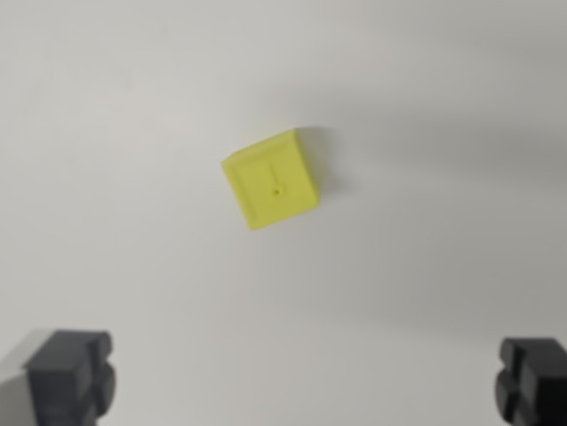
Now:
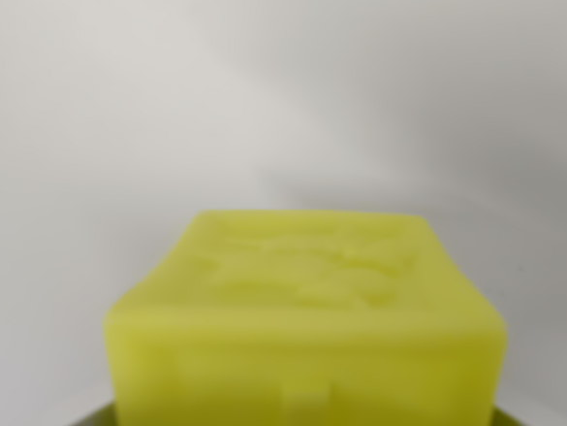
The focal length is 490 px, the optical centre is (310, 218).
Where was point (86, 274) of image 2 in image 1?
[196, 217]
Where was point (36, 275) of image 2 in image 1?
[177, 225]
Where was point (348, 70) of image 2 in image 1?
[261, 95]
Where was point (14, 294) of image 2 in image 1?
[171, 237]
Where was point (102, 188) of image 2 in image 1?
[189, 179]
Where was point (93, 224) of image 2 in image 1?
[191, 195]
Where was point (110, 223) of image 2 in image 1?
[197, 192]
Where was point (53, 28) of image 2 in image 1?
[151, 126]
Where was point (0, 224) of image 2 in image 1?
[156, 210]
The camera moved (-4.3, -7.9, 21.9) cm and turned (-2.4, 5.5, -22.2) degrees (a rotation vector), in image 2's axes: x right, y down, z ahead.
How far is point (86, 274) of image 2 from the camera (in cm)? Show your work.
In image 1: (196, 217)
Lens distortion: small
With the camera's turn undone = (196, 217) rotated by (2.4, -5.5, 22.2) degrees = (159, 143)
Shift in y = 143 - 274 = -131 px
Pixels from centre = 143 - 218 = -75 px
Depth = (focal length * move down - pixels from centre * move ahead) / shift = (490 * (-7.9) - (-75) * 21.9) / (-131) = (-3871 - (-1642.5)) / (-131) = -2228.5 / (-131) = 17.0 cm
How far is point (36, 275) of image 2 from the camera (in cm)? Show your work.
In image 1: (177, 225)
Lens distortion: small
With the camera's turn undone = (177, 225) rotated by (2.4, -5.5, 22.2) degrees = (137, 143)
Shift in y = 143 - 275 = -132 px
Pixels from centre = 143 - 218 = -75 px
Depth = (focal length * move down - pixels from centre * move ahead) / shift = (490 * (-7.9) - (-75) * 21.9) / (-132) = (-3871 - (-1642.5)) / (-132) = -2228.5 / (-132) = 16.9 cm
